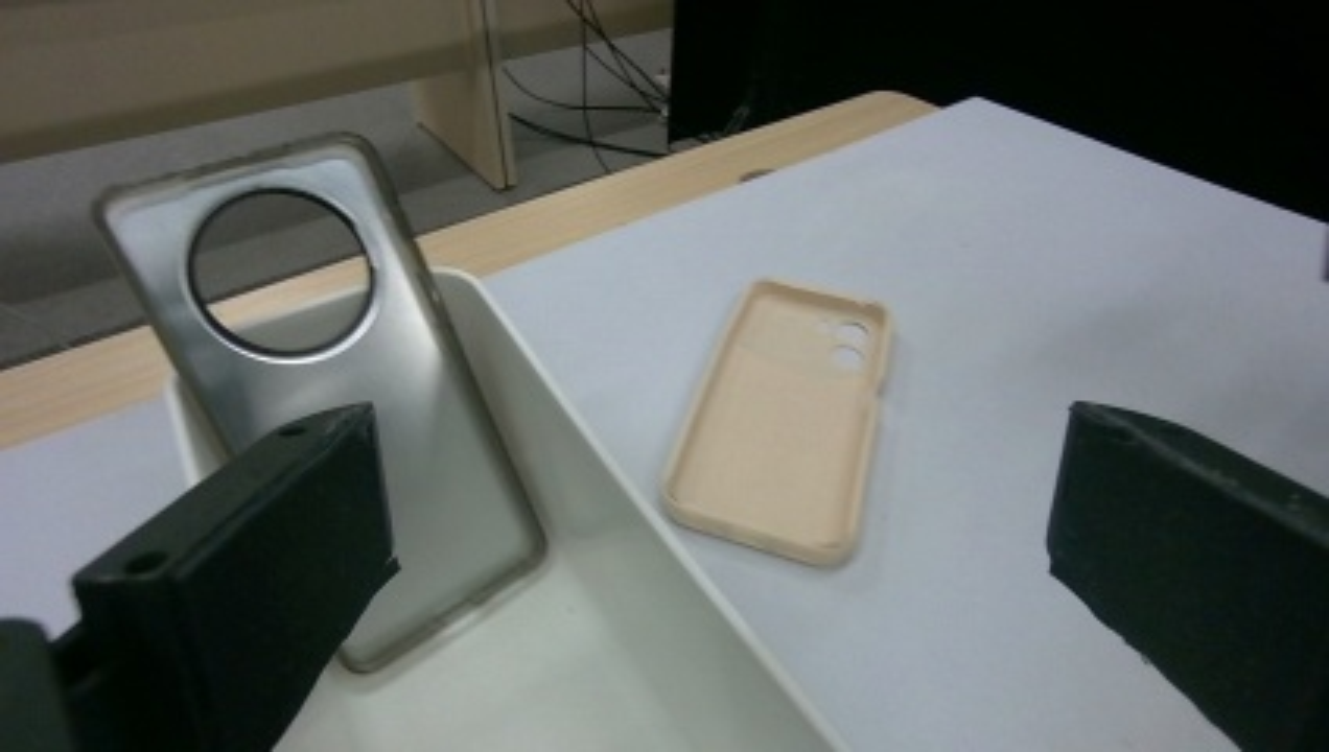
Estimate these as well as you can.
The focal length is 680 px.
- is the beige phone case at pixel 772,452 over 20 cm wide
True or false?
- false
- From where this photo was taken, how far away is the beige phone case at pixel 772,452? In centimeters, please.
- 30.9 cm
